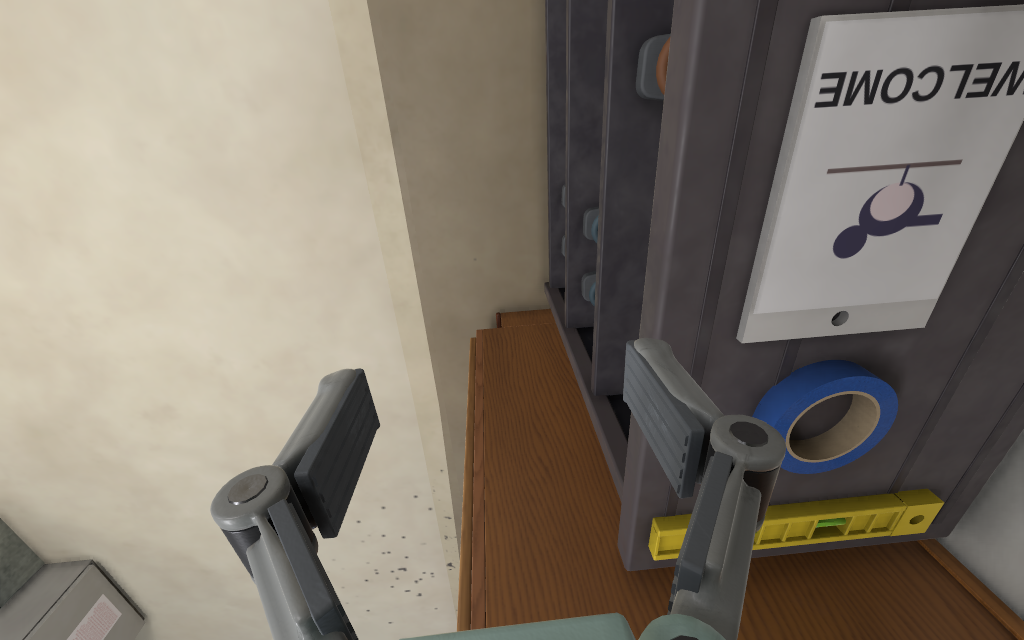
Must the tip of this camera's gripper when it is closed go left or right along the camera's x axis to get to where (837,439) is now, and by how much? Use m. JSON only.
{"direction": "right", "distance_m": 0.313}

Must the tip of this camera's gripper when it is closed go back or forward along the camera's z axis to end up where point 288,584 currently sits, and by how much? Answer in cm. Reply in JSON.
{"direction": "back", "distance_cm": 6.5}

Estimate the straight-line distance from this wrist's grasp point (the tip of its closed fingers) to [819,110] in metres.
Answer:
0.271

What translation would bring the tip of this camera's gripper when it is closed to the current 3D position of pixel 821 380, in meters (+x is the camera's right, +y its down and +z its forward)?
(0.262, 0.027, 0.196)

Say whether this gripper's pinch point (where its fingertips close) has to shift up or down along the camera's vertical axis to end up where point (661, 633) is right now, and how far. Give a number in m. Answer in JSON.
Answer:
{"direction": "down", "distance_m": 0.022}

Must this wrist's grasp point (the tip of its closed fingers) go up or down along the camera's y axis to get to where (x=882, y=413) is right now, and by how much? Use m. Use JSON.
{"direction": "down", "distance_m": 0.058}

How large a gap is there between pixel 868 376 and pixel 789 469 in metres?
0.109

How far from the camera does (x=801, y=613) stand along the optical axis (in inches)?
18.17

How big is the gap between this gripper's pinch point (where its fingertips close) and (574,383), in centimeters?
76.2

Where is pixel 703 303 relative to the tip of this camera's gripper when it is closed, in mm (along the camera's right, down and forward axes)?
(154, -36, 177)

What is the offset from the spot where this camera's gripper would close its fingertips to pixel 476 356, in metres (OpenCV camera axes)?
(-0.085, 0.068, 0.861)

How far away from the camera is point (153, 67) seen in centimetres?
88.4

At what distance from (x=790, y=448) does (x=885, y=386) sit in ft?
0.295

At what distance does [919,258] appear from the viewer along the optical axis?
0.298 meters

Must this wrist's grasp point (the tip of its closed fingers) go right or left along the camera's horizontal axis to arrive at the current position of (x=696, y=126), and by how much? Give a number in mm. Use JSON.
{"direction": "right", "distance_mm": 122}

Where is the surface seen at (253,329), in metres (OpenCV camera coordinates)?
(-0.773, 0.028, 1.189)

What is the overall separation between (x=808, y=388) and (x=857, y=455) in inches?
4.24

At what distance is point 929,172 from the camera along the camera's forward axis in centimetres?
26.8

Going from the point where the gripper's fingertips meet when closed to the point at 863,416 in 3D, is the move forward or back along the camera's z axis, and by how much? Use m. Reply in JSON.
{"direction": "forward", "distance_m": 0.228}

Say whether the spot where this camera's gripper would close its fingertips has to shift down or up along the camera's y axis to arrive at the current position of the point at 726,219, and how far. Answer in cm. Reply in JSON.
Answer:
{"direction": "up", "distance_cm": 9.5}
